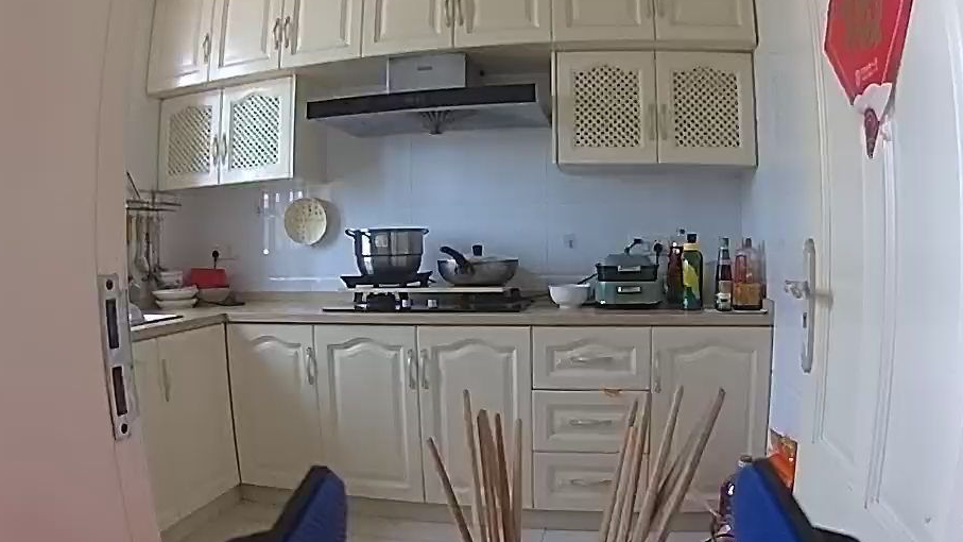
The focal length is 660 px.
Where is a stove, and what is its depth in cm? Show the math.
Location: (415, 297)
Opposite edges: (353, 292), (520, 292)
Apparent size = 520 − 353 = 167 px
Actual size ≈ 66.4 cm
Depth = focal length × actual size ÷ apparent size = 660 × 66.4 ÷ 167 = 262.4 cm
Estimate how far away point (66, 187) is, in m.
0.41
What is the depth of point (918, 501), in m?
0.65
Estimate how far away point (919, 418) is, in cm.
67.0
